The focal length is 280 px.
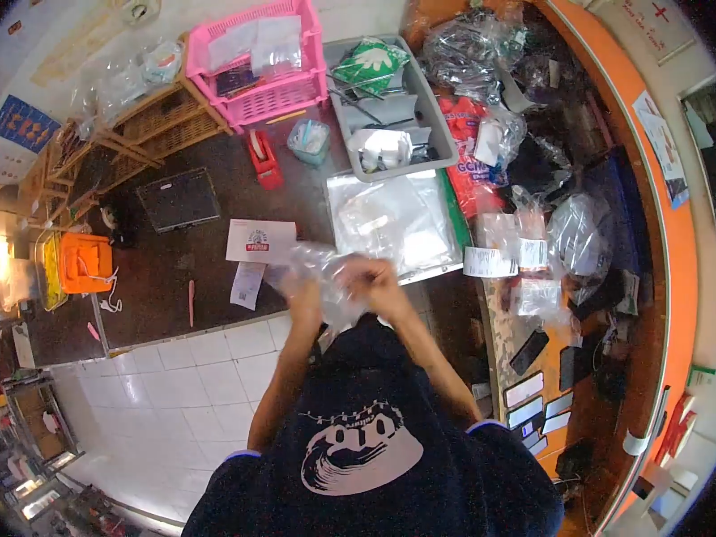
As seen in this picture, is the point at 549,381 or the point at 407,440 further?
the point at 549,381

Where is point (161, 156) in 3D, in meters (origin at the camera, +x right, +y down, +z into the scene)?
(-0.637, -0.366, 0.667)

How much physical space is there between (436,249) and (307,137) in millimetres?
442

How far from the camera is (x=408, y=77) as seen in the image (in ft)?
2.328

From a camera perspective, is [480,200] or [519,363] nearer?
[480,200]

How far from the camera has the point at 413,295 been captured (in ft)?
4.901

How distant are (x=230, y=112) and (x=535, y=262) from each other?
1.026 metres

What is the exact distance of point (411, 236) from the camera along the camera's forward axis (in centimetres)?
65.3

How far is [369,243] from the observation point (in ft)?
2.412

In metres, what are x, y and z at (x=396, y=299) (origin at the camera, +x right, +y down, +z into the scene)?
(0.058, 0.047, 0.409)

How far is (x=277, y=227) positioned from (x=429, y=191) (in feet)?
1.366

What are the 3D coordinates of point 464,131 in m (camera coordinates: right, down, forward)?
(0.326, -0.415, 0.715)

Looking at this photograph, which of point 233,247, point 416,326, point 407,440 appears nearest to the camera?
point 407,440

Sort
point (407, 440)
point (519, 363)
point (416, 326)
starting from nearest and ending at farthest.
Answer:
point (407, 440), point (416, 326), point (519, 363)

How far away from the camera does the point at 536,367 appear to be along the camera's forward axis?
76.8cm

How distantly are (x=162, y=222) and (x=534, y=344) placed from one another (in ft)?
4.130

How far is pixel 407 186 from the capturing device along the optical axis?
2.329 feet

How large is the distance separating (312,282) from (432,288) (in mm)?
1182

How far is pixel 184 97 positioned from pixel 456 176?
2.662 ft

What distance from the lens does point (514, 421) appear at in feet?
2.513

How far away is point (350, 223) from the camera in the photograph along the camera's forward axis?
69.8 cm

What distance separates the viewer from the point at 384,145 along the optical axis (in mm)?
674
